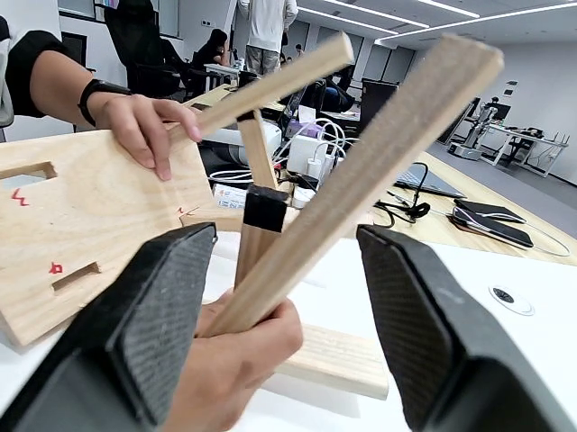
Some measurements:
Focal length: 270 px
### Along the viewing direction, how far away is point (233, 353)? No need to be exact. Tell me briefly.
The camera is separated from point (233, 353) by 123 mm.

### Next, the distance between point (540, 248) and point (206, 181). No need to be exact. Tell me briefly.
The distance from point (540, 248) to point (206, 181) is 725 mm.

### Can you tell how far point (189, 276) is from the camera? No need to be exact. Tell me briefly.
The depth of point (189, 276) is 80 mm.

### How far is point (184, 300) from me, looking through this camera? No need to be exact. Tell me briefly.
The distance from the camera to point (184, 300) is 76 mm.

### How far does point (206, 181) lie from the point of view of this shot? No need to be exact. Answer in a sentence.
From where the picture was taken, point (206, 181) is about 337 mm away.

